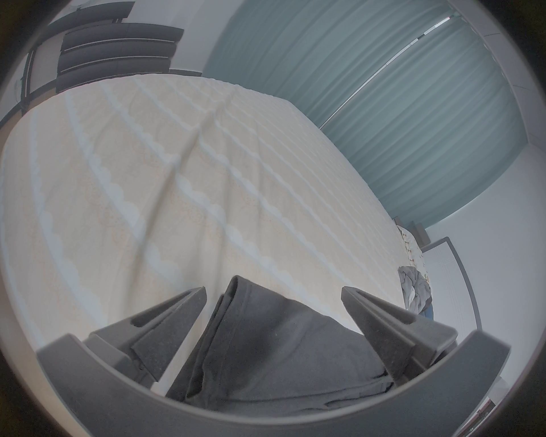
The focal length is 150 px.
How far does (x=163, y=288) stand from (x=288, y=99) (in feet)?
5.494

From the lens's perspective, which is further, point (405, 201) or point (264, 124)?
point (405, 201)

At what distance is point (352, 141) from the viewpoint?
3.944 ft

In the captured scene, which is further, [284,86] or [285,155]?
[284,86]

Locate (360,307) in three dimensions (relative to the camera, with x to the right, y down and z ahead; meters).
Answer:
(0.047, 0.047, 0.064)

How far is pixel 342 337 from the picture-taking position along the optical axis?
16.9cm

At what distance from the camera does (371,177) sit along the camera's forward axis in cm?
131.1

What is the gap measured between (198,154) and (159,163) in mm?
60

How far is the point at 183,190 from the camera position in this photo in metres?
0.154

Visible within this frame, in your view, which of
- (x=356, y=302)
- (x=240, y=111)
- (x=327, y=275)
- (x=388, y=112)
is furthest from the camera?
(x=388, y=112)

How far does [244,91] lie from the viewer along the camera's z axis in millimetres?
500

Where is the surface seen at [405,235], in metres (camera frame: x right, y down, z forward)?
(1.268, 0.157, 1.101)

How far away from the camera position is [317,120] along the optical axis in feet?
4.006

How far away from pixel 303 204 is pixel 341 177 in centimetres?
40.7

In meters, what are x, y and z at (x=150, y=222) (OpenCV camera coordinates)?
(-0.113, 0.003, 0.114)

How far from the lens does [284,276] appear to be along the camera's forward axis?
183mm

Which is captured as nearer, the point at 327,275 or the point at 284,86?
the point at 327,275

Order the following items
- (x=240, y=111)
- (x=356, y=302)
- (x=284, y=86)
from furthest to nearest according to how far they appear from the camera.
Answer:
(x=284, y=86)
(x=240, y=111)
(x=356, y=302)

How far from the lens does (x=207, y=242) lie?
0.145 m

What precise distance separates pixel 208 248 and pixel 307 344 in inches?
6.28

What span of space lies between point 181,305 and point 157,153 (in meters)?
0.187

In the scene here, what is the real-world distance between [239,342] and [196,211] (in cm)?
13.9

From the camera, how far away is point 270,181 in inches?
10.38
